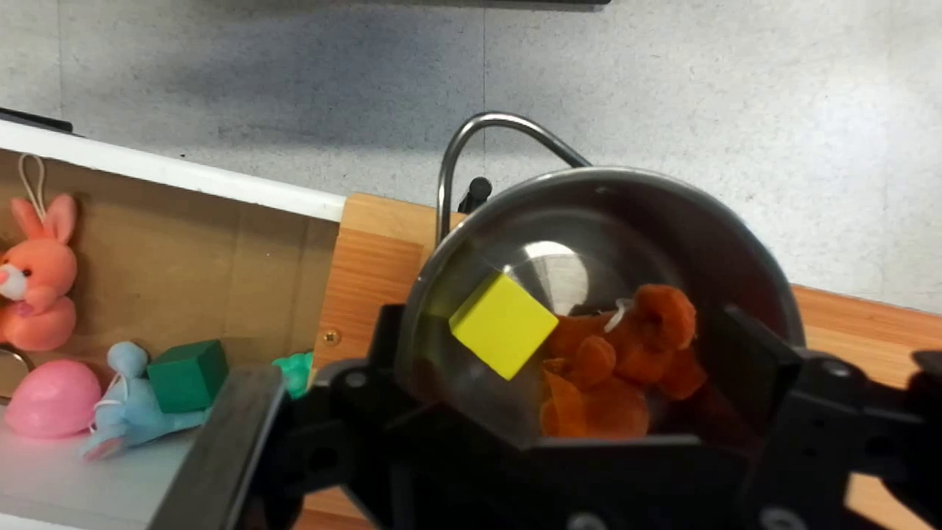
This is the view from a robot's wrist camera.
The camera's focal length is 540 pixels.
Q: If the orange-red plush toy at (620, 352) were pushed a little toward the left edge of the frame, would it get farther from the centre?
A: no
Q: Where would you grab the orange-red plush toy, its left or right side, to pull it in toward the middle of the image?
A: left
